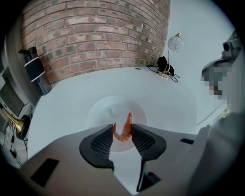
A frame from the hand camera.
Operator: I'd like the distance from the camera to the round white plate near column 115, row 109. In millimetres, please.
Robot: 163mm
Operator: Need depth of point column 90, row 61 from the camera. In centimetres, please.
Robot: 31.6cm
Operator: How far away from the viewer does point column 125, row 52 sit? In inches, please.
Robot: 15.8in
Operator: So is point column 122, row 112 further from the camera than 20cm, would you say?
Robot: no
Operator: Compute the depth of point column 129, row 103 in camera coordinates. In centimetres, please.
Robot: 17.6cm
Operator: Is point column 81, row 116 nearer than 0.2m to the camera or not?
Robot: yes
